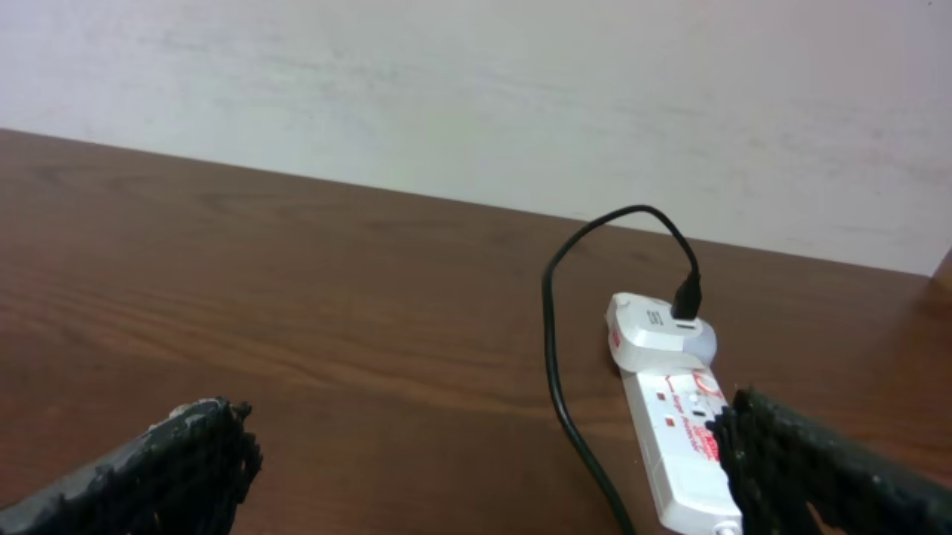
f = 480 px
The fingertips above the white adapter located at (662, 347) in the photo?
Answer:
No.
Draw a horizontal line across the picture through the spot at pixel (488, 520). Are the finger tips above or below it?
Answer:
Above.
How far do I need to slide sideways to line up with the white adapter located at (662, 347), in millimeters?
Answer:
Right 129 millimeters.
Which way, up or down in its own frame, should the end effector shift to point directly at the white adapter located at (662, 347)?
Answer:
Down.
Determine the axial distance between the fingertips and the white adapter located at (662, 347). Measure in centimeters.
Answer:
20.4 centimeters.
